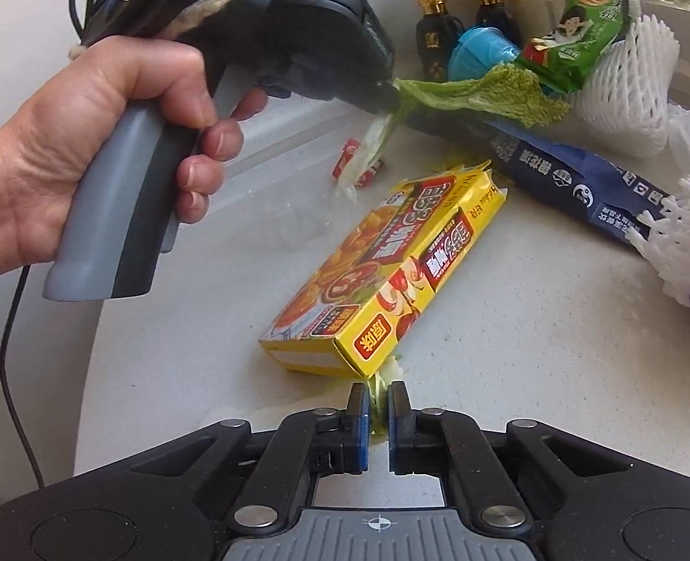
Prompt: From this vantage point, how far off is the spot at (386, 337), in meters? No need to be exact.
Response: Estimated at 0.19 m.

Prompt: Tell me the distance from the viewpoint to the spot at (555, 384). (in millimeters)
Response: About 166 mm.

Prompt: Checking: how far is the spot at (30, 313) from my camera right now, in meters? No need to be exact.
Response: It's about 0.43 m away.

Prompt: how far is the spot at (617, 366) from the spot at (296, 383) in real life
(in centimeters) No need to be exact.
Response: I get 16 cm.

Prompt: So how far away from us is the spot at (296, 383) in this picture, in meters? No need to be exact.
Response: 0.22 m from the camera.

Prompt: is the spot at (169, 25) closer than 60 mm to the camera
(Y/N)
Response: N.

